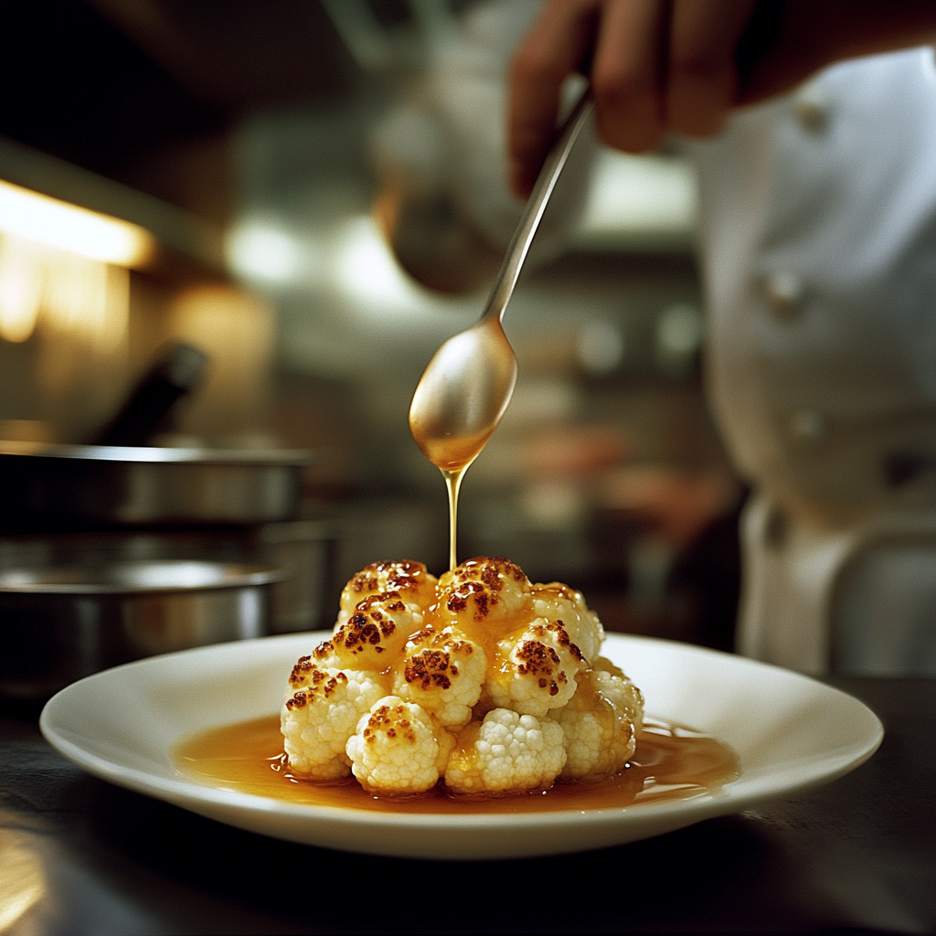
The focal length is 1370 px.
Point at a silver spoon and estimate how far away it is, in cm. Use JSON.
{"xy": [483, 349], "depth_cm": 49.1}
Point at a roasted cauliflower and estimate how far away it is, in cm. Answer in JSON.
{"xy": [461, 686], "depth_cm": 41.5}
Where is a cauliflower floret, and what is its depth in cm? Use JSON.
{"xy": [324, 716], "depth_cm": 41.9}
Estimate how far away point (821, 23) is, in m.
0.599
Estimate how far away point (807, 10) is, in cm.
59.8
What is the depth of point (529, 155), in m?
0.651
